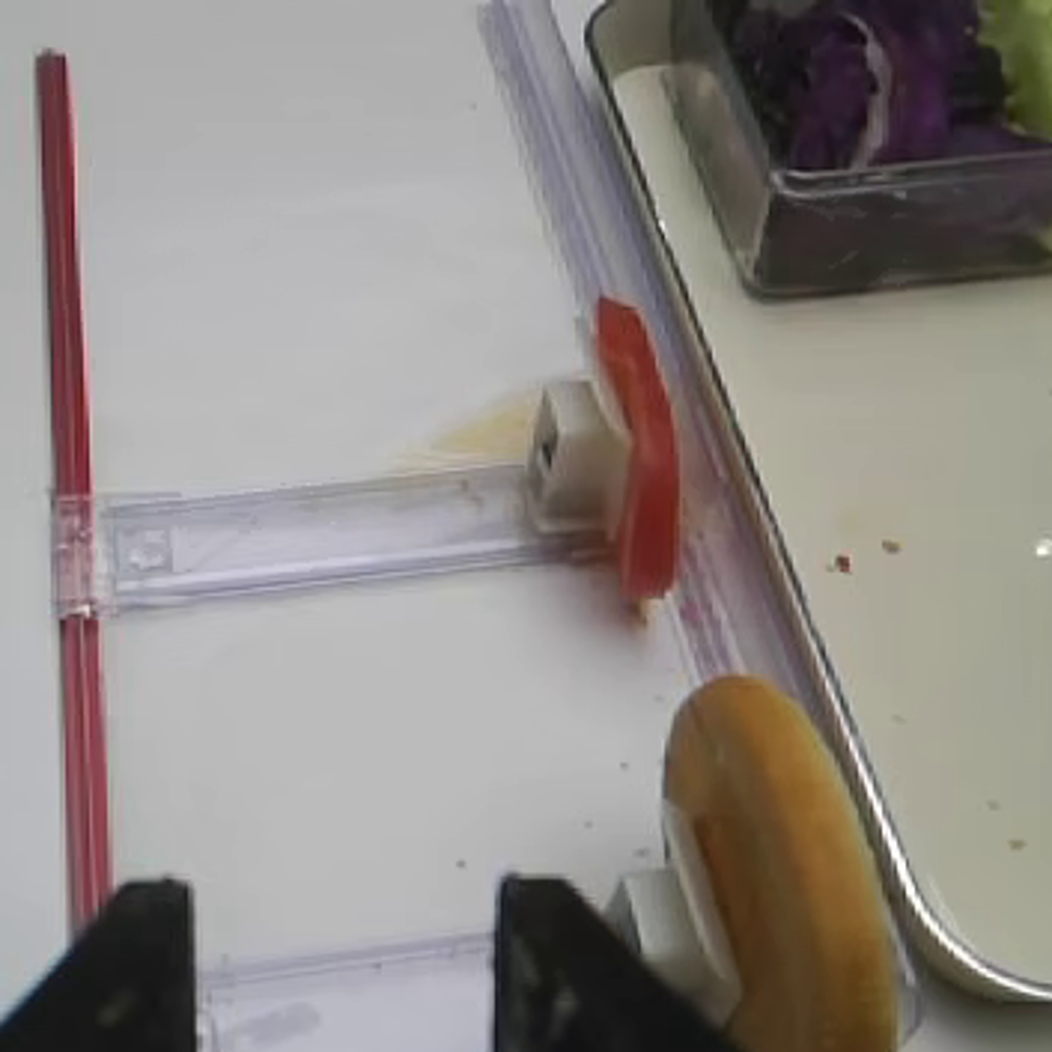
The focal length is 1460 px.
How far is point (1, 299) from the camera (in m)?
0.444
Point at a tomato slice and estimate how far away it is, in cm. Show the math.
Location: (648, 523)
Opposite edges: (628, 306), (656, 593)
Apparent span = √((656 − 628)² + (593 − 306)²) = 288 px
Actual span ≈ 7.3 cm
Distance from the camera = focal length × actual span ÷ apparent span = 1460 × 7.3 ÷ 288 = 37.0 cm
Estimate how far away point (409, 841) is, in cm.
34.6
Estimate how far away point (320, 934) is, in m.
0.334
